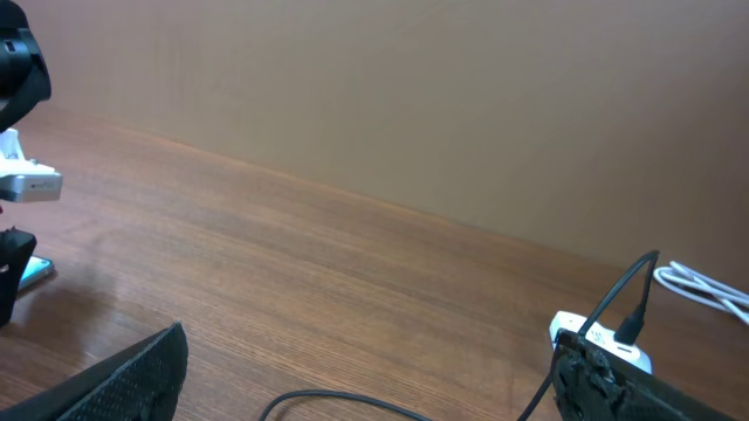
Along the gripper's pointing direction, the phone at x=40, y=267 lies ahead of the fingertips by 21 centimeters.
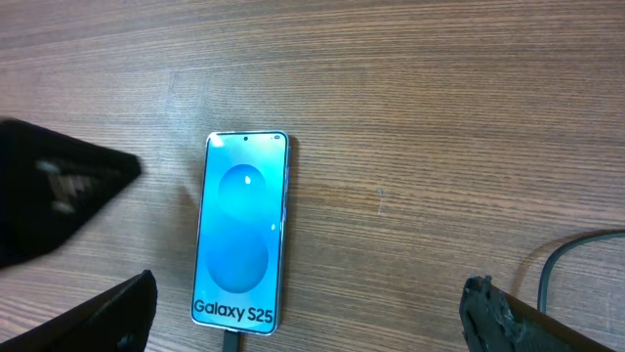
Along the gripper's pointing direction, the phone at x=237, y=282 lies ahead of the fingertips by 10 centimeters.
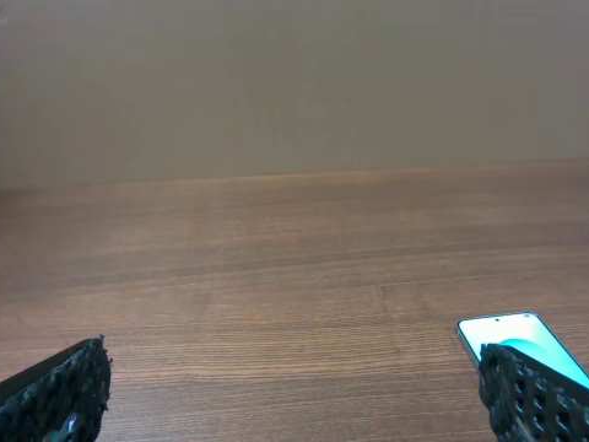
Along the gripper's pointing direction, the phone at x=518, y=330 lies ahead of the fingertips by 17 centimeters.
